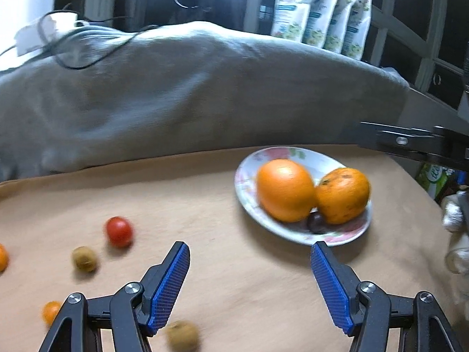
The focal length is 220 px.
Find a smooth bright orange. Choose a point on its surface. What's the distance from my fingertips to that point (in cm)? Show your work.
Where the fingertips would meet: at (249, 244), depth ≈ 13.1 cm
Smooth bright orange: at (284, 184), depth ≈ 21.8 cm
Forward = object depth - fingertip depth = 21.8 - 13.1 = 8.7 cm
Right of the fingertips ≈ 3.5 cm
Down from the fingertips ≈ -3.9 cm
Distance = √(forward² + right² + down²) = √(8.7² + 3.5² + (-3.9)²) = 10.2 cm
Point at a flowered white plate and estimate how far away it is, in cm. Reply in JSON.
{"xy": [319, 165], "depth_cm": 32.1}
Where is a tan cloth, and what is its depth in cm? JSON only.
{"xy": [272, 351], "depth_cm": 14.0}
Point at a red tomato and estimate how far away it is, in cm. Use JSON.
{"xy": [119, 230], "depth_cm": 18.4}
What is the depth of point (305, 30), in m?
0.406
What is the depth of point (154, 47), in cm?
19.9
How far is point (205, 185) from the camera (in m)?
0.279
